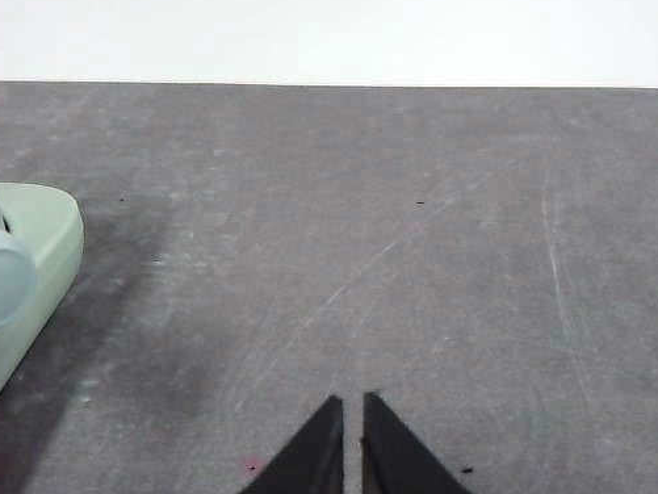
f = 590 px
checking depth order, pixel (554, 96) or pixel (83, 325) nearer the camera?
Pixel (83, 325)
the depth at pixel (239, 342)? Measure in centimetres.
31.2 cm
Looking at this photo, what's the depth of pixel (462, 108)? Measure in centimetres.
62.8 cm
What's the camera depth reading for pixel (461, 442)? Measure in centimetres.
25.5 cm
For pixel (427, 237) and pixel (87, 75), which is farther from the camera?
Pixel (87, 75)
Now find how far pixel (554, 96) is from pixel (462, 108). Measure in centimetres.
11.6 cm
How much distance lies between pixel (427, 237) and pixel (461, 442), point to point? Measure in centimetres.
17.5 cm
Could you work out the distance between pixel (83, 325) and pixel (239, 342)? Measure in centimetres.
8.6 cm
